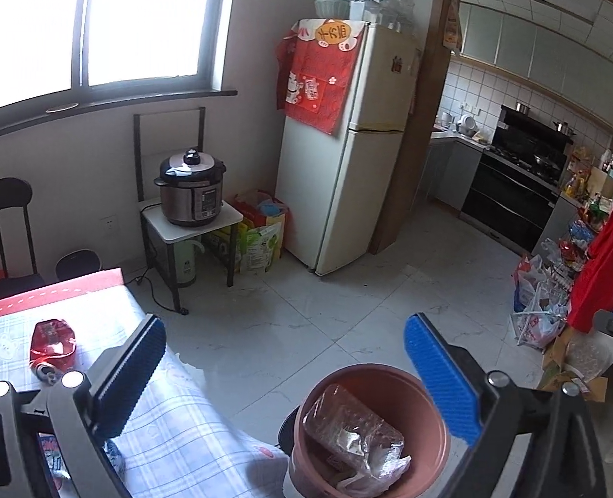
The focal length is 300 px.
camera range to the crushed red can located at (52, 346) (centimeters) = 30.0
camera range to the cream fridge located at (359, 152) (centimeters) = 131.3
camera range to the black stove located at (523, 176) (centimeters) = 219.1
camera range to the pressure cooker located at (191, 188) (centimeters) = 104.3
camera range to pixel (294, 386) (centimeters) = 113.5
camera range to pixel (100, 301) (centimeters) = 43.0
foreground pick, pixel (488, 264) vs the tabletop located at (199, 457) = tabletop located at (199, 457)
